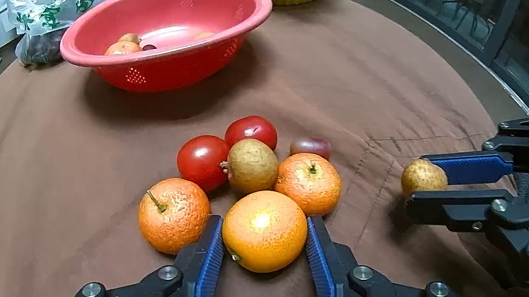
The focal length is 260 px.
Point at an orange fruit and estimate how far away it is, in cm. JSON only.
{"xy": [264, 226], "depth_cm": 10.5}
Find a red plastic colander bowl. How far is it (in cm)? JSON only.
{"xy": [198, 22], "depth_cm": 27.1}
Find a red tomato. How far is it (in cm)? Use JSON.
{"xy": [200, 155], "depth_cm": 13.5}
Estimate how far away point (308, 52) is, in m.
0.256
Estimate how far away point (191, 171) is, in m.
0.133
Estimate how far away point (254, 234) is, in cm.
10.4
